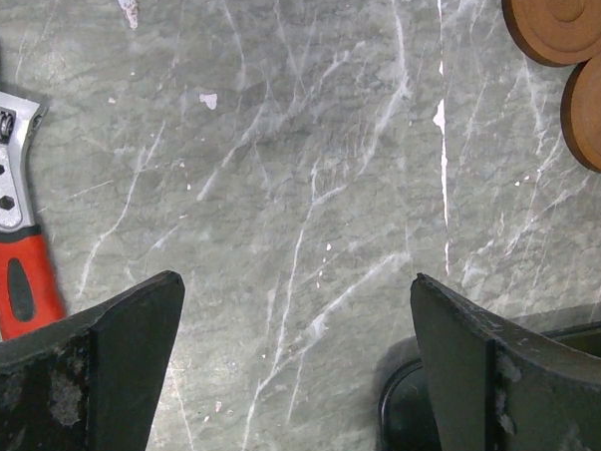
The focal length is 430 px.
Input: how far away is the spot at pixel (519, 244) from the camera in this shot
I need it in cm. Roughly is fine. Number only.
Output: 37
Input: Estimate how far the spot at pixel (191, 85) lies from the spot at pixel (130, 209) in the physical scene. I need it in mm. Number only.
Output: 95
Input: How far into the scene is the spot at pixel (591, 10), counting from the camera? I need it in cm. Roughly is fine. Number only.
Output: 35
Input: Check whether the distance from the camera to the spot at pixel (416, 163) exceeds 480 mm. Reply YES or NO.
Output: NO
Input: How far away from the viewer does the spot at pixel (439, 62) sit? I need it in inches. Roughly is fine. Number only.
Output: 13
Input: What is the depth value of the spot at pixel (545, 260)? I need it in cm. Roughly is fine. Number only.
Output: 37
